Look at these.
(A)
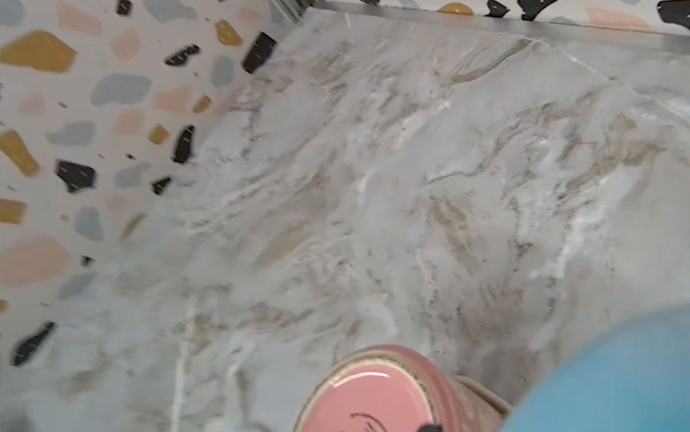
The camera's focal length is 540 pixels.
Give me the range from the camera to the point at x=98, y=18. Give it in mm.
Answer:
647 millimetres.
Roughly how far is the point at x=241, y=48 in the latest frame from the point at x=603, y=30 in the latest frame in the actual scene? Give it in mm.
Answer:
488 millimetres.
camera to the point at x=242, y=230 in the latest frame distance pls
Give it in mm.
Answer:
562 millimetres.
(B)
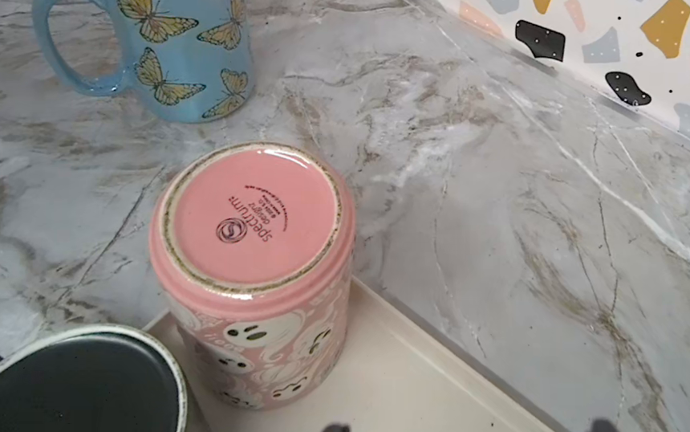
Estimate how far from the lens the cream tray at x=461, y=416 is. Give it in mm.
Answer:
321 millimetres.
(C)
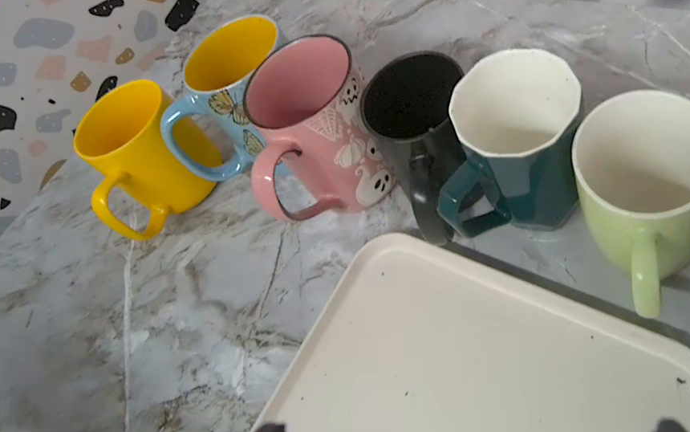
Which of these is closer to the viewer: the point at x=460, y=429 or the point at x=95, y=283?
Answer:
The point at x=460, y=429.
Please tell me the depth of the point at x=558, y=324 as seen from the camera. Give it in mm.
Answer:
351 millimetres.
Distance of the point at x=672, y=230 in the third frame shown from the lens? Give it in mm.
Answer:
258 millimetres.
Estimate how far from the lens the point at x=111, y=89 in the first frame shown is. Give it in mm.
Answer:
679 millimetres.
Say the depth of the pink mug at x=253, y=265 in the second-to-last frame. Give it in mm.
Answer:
244 millimetres.
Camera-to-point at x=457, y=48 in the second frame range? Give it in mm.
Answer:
508 millimetres.
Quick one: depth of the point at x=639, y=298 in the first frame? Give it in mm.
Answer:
315 millimetres.
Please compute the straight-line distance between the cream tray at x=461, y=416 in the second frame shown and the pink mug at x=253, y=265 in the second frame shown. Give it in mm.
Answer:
158 millimetres.
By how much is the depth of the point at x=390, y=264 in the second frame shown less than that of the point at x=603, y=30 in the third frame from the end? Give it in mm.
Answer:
58 millimetres.
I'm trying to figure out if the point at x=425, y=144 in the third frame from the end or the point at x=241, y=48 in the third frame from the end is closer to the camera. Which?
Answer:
The point at x=425, y=144 in the third frame from the end.
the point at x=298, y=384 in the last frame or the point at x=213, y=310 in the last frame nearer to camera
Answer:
The point at x=298, y=384 in the last frame.
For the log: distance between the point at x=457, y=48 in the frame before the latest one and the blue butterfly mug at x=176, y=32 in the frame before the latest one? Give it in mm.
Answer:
257 millimetres.
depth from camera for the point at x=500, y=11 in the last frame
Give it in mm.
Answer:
522 millimetres.
